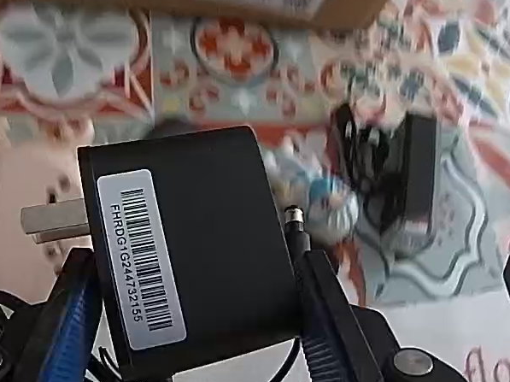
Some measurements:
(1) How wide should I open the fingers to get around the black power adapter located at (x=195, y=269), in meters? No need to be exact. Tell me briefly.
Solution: Around 0.04 meters across.
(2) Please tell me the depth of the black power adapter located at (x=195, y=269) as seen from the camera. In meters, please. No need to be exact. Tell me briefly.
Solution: Looks like 0.11 meters.
